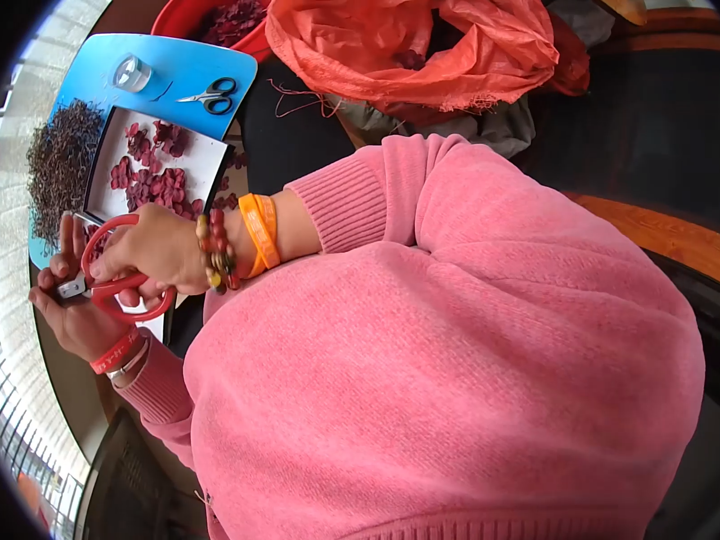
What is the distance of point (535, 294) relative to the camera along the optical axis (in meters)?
0.101

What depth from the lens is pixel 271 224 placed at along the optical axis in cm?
18.3

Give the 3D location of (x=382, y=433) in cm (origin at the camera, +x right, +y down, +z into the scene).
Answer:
(0.8, 6.5, 9.6)

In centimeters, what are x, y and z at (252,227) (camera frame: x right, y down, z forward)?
(-7.3, -2.9, 17.6)

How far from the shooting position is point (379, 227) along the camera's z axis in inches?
8.58

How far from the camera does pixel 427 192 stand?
196mm

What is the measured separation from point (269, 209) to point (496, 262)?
149 millimetres

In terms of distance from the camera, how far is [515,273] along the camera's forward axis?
110 millimetres

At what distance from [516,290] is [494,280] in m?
0.013

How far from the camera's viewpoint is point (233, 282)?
18.7 centimetres

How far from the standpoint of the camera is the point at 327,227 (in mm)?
197

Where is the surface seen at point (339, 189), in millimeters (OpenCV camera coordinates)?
(-16, -59, 197)

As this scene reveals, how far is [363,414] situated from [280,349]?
4.8 centimetres

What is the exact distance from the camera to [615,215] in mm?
458

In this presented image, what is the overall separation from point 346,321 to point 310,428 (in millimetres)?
55

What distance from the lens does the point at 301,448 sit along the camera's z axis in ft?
0.391

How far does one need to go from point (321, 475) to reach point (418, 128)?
0.708 meters

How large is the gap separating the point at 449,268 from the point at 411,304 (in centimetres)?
3.7
